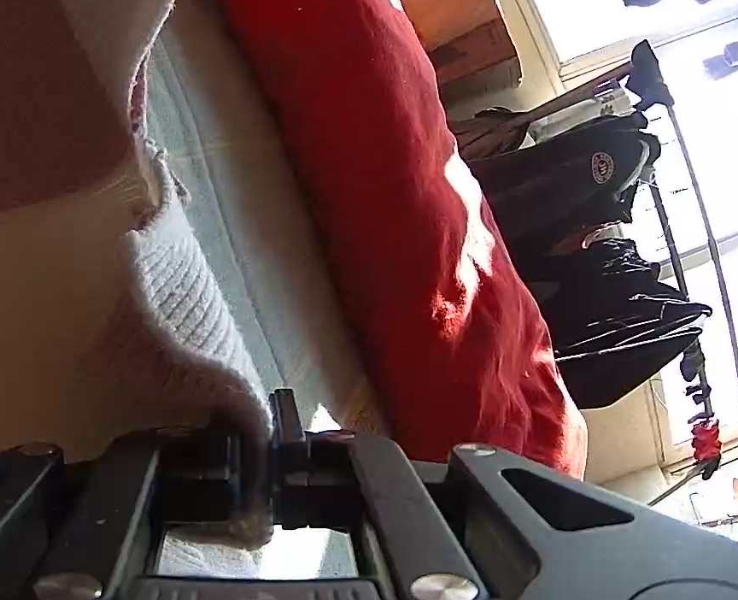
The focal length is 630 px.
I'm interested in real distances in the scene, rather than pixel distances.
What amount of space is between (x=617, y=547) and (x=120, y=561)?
0.183 ft

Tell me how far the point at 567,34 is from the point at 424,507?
7.953 feet

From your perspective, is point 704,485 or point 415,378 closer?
point 415,378

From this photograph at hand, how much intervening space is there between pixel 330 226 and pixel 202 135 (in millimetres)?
175

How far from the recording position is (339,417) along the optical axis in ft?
1.538

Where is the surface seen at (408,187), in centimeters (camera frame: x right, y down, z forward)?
(3.4, -9.3, 53.1)

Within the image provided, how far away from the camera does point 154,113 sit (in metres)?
0.322

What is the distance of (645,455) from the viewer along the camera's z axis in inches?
94.89

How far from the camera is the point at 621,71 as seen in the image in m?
1.524

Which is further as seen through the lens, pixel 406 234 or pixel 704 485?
pixel 704 485

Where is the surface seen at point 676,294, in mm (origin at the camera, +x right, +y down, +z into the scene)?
(1064, -4, 2016)

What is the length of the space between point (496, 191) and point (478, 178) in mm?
63

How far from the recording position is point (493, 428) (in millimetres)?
596

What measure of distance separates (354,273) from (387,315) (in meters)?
0.046

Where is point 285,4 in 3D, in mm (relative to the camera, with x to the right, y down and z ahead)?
(-62, -243, 484)

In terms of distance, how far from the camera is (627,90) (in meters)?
1.553

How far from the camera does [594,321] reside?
6.051ft

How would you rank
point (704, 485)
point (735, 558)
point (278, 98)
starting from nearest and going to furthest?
point (735, 558) → point (278, 98) → point (704, 485)

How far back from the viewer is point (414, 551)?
0.068m

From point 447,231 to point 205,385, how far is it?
471 mm

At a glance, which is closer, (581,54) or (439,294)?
(439,294)

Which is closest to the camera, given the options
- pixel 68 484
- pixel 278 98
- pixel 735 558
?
pixel 735 558

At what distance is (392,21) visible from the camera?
0.591 m
